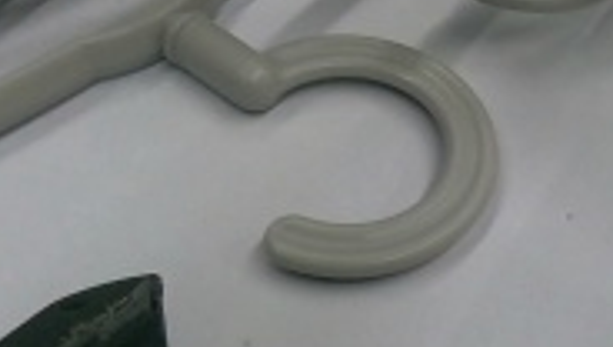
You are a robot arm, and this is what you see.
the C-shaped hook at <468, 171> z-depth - 15.6 cm
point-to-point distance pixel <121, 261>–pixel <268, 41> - 6.9 cm
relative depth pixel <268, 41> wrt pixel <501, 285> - 4.9 cm
